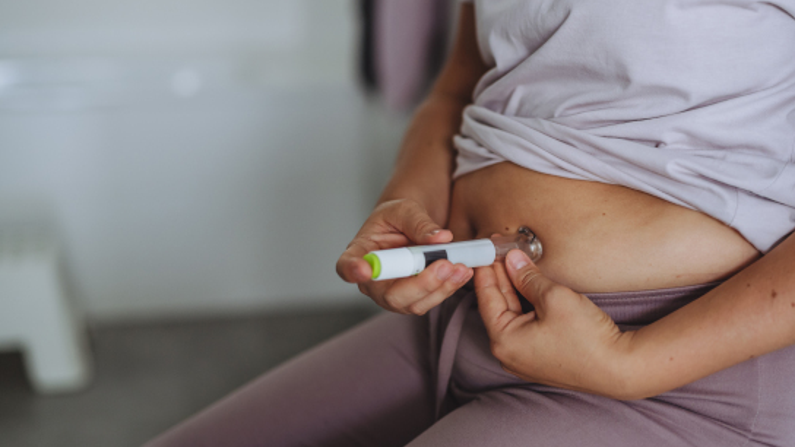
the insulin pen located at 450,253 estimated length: 0.15 m
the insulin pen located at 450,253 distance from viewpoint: 0.71 m
